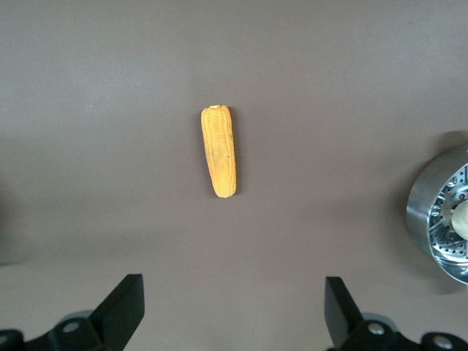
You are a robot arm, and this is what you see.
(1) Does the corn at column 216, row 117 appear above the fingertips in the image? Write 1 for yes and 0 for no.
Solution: 1.
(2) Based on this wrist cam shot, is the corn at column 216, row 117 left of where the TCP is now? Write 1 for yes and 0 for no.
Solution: 1
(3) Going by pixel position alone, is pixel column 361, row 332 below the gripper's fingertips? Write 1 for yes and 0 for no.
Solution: 1.
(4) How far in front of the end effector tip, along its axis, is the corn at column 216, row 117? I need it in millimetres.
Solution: 351mm along the approach axis.
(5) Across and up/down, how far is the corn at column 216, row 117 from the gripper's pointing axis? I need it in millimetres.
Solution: You'd move 53mm left and 106mm up.
